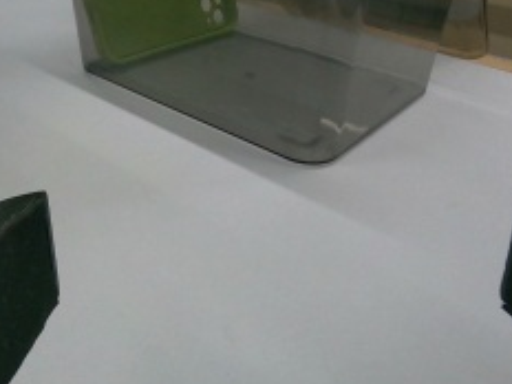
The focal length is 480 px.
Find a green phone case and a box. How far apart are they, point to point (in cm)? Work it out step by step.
Green phone case: pixel (160, 3), depth ≈ 28.2 cm
Box: pixel (263, 23), depth ≈ 24.2 cm
Gap in the image plane ≈ 6.4 cm
Depth gap = 28.2 - 24.2 = 4.0 cm
Total distance = sqrt(gap in the image plane^2 + depth gap^2) = sqrt(6.4^2 + 4.0^2) = 7.5 cm
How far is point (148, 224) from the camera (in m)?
0.220
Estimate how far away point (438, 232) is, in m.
0.222
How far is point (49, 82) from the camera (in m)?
0.351
